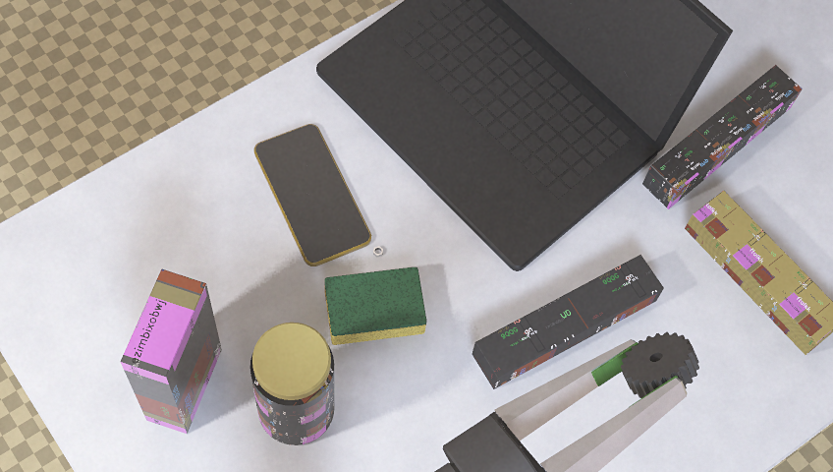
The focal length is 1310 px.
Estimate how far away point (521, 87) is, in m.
1.448
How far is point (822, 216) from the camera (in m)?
1.416
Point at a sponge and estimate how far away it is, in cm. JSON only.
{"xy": [374, 306], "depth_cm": 130.9}
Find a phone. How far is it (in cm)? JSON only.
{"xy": [312, 195], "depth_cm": 138.4}
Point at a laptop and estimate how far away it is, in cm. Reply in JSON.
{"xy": [527, 101], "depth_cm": 144.1}
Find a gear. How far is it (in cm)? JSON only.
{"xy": [659, 363], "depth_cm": 98.1}
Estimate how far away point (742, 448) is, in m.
1.303
